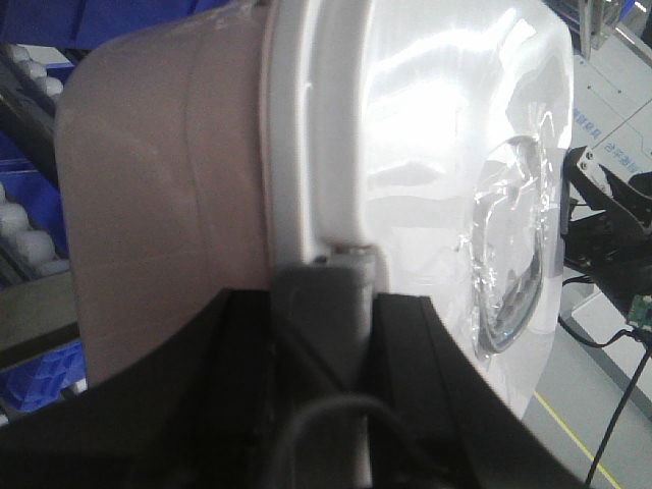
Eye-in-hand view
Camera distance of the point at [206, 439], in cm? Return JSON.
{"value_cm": 7.1}
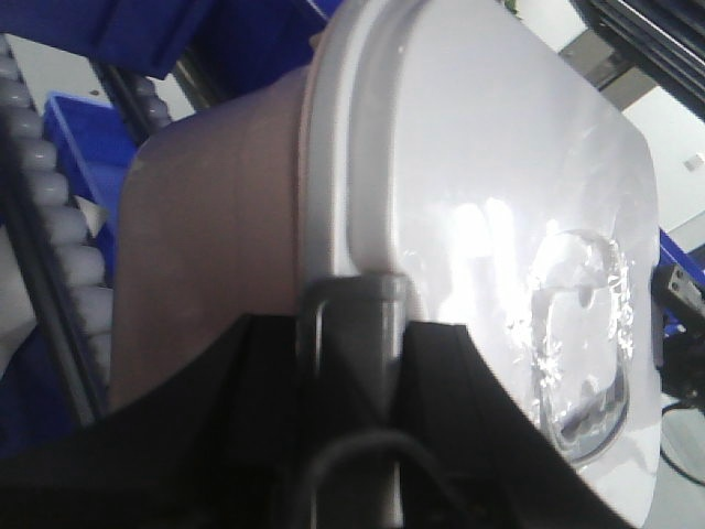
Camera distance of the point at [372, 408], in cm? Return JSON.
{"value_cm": 9.8}
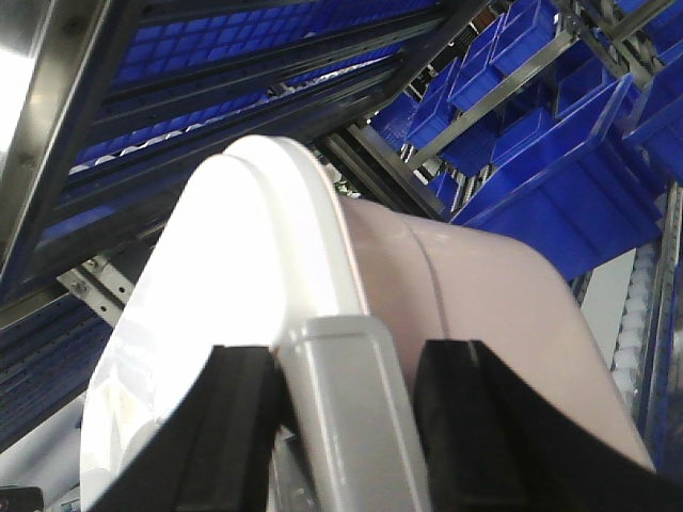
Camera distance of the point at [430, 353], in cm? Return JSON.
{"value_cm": 10.4}
